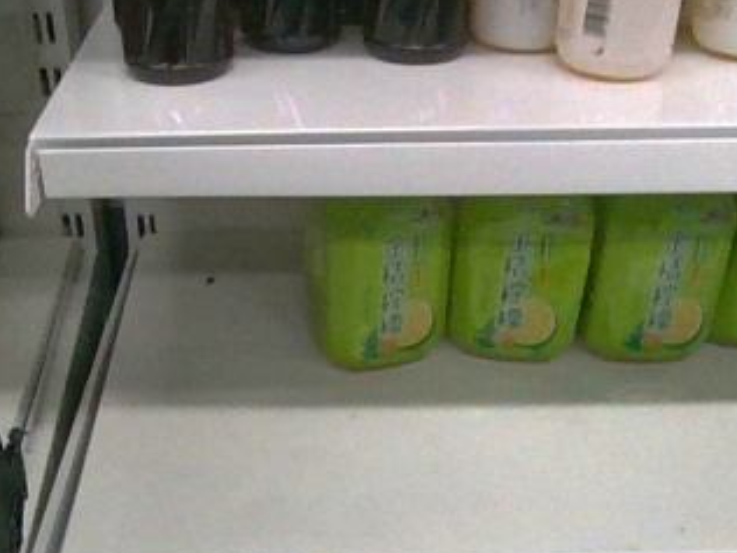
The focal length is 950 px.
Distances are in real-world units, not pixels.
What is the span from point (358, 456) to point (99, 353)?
23.7 centimetres

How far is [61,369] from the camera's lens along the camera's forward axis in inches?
29.03

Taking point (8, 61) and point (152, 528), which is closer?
point (152, 528)

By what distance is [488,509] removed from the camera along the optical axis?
621 mm

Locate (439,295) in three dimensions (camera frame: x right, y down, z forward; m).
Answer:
(0.052, 0.013, 0.705)

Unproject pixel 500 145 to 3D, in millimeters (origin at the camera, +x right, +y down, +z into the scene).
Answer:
(66, -67, 482)

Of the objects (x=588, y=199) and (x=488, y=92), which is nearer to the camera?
(x=488, y=92)

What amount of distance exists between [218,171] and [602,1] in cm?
22.9

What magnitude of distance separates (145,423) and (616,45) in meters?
0.408

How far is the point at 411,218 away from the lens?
25.87 inches

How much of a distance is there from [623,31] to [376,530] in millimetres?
337

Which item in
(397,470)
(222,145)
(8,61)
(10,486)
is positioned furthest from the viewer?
(8,61)

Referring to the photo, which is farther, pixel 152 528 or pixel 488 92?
pixel 152 528

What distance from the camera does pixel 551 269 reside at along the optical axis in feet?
2.264

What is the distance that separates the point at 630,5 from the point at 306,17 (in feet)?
0.613

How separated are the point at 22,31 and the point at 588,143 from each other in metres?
0.520

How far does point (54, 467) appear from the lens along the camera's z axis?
66.8 cm

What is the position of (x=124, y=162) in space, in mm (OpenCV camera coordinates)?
(-125, -59, 472)

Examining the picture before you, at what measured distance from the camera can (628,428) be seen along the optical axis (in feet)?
2.250

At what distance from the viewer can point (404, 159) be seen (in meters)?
0.482

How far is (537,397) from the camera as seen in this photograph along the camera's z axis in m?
0.707

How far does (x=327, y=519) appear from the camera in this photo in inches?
24.10

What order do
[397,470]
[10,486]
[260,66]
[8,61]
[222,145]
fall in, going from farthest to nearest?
[8,61] > [397,470] > [260,66] > [222,145] > [10,486]
